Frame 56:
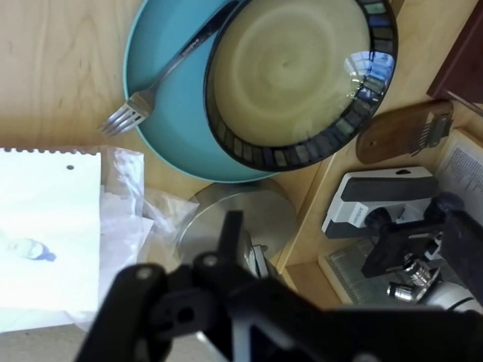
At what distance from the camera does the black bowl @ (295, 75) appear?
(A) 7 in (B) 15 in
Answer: B
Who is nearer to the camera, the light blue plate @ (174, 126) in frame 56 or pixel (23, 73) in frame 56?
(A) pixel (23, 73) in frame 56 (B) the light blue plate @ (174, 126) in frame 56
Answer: A
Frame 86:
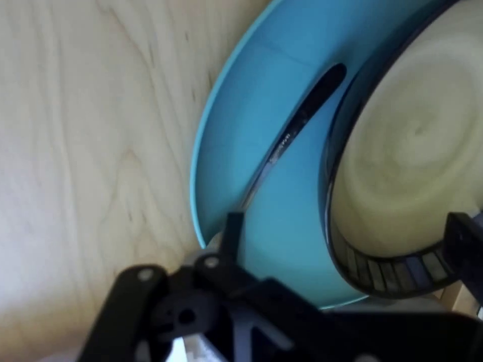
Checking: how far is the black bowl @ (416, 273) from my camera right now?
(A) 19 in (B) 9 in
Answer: B
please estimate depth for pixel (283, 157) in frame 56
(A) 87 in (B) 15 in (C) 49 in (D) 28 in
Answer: B
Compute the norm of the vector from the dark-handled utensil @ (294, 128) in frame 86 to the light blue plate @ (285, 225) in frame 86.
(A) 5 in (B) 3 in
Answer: B
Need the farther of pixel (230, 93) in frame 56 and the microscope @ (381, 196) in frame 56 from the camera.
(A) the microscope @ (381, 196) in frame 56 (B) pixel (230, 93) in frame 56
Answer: A
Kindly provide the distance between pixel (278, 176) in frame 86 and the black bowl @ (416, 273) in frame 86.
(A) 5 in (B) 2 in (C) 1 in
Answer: A
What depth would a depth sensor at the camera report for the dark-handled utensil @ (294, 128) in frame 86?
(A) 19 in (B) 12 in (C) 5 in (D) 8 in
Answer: D
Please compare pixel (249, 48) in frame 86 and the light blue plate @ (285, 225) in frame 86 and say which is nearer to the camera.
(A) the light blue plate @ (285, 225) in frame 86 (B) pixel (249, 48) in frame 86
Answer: B
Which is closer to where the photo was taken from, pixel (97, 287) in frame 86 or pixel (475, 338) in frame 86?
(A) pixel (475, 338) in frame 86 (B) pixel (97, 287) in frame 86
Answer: A
